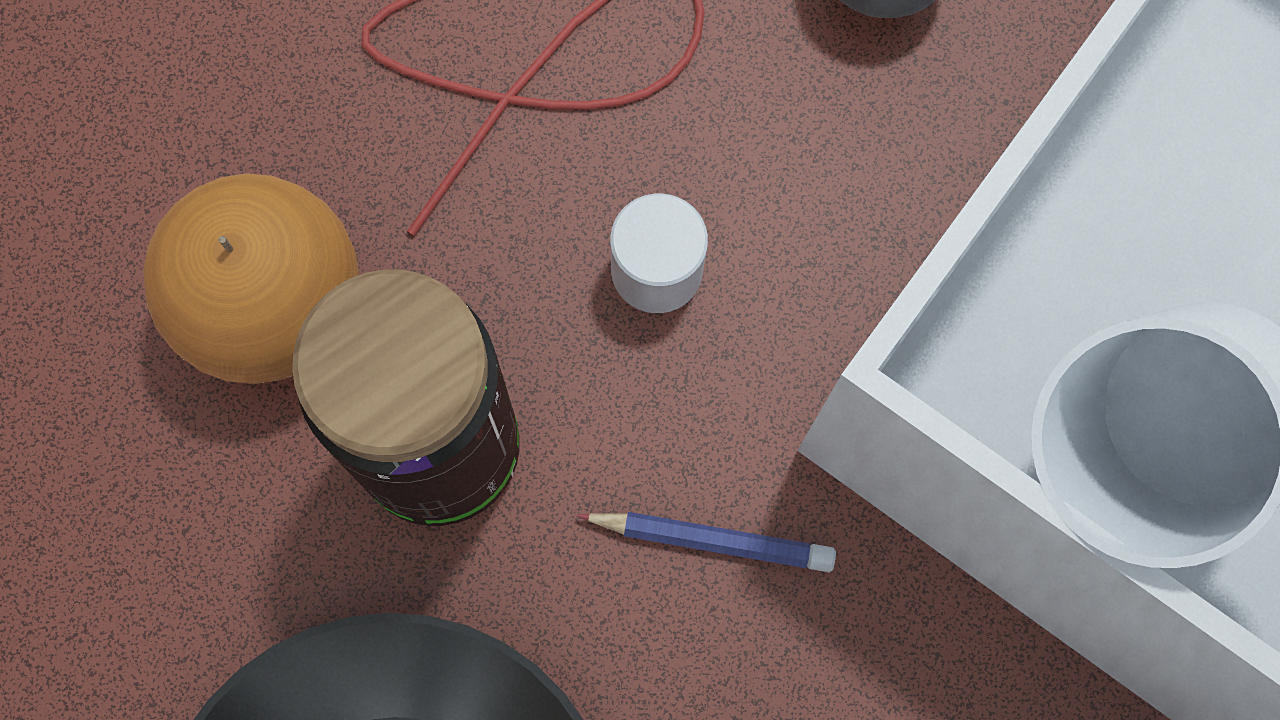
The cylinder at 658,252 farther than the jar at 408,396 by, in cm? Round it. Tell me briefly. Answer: 11 centimeters.
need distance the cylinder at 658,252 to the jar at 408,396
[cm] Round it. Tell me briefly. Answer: 14 centimeters
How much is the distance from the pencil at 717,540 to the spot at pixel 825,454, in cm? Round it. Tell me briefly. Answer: They're about 5 centimeters apart.
